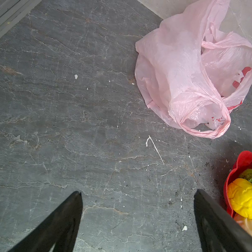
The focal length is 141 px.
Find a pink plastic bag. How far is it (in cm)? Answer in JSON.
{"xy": [188, 71], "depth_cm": 25.3}
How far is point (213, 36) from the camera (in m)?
0.363
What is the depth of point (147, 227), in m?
0.271
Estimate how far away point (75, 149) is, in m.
0.265
